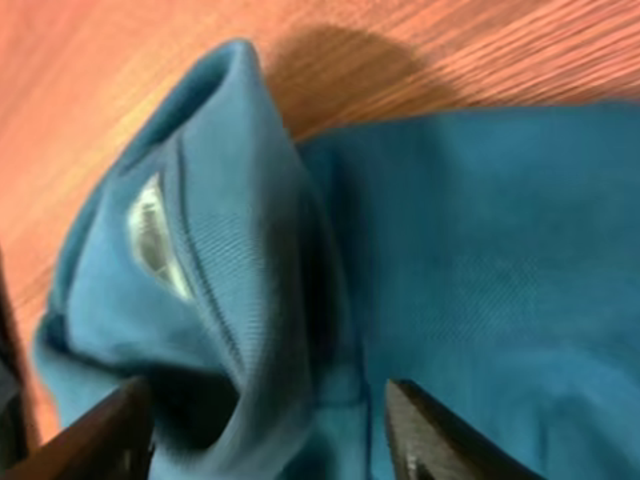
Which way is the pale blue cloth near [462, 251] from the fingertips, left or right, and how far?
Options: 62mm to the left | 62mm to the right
62mm to the right
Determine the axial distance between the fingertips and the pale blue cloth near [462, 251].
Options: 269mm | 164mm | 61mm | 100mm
61mm
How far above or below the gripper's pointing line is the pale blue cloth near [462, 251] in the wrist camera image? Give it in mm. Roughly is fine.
6mm up
